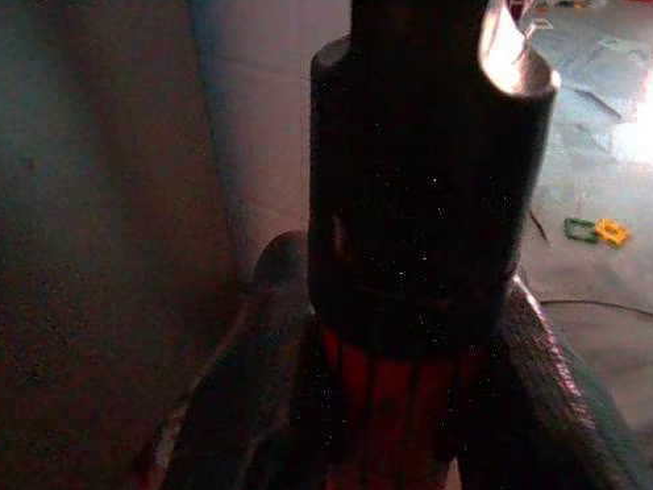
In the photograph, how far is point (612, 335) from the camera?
97.4cm

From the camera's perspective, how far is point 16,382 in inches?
20.32

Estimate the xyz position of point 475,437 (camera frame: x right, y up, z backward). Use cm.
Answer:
(1.9, -2.5, -6.9)

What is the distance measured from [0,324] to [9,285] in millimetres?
37

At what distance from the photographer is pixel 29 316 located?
505mm

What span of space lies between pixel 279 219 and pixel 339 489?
0.771 m

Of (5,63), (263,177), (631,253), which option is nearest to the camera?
(5,63)

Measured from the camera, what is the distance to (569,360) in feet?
0.204

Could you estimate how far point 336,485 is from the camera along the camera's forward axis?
0.083 meters

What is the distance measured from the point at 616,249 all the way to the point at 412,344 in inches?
49.45

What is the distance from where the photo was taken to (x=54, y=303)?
52.9 centimetres

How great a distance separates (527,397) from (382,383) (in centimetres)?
1.7

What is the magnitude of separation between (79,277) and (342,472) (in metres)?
0.530

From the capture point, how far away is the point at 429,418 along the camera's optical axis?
6.9 cm

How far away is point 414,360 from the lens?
6.3cm

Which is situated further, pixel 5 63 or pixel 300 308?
pixel 5 63

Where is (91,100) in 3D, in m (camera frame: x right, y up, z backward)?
(-0.216, 0.133, -0.497)

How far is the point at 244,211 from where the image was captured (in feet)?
2.880

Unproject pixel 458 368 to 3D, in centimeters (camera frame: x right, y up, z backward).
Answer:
(1.6, -1.5, -6.5)

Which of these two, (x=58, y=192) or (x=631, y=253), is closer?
(x=58, y=192)

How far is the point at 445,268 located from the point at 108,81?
1.721 ft

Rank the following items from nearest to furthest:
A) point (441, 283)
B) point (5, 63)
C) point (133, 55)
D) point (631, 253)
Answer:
point (441, 283)
point (5, 63)
point (133, 55)
point (631, 253)

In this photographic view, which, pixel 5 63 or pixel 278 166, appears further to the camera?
pixel 278 166
